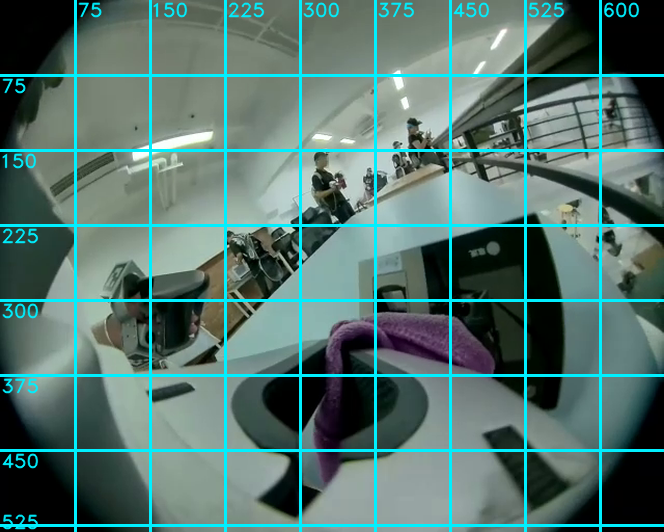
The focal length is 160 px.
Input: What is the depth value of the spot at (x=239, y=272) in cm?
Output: 262 centimetres
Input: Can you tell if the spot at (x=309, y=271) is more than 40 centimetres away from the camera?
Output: Yep
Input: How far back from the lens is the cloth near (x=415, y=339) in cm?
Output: 9 centimetres
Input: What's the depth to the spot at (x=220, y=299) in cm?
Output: 272 centimetres
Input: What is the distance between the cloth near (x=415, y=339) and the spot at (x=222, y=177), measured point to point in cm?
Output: 459 centimetres
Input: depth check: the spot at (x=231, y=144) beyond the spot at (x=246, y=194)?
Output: Nope
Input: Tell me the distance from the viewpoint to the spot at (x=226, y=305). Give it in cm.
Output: 277 centimetres
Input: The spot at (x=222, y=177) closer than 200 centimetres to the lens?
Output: Nope
